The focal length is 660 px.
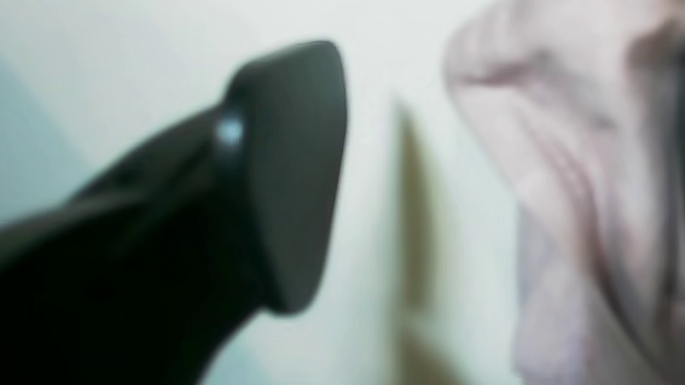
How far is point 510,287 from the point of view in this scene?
13.0 centimetres

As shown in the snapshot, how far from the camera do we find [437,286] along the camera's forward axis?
140 millimetres

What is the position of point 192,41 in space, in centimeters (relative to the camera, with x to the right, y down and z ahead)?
(-3.0, -3.2, 15.0)

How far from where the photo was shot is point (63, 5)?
16.6 cm

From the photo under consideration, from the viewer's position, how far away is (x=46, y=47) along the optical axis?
175 mm

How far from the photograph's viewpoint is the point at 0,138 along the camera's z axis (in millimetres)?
197

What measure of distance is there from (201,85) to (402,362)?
75 millimetres

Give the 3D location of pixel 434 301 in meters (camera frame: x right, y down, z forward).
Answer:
(0.020, 0.023, 0.142)

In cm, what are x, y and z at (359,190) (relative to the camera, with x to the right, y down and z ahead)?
(0.4, -0.1, 14.2)

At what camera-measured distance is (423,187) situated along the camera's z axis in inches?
5.22

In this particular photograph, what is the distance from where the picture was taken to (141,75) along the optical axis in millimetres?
162

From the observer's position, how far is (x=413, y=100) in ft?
0.415

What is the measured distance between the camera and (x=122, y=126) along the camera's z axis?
17.1cm

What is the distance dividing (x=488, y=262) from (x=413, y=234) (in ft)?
0.056
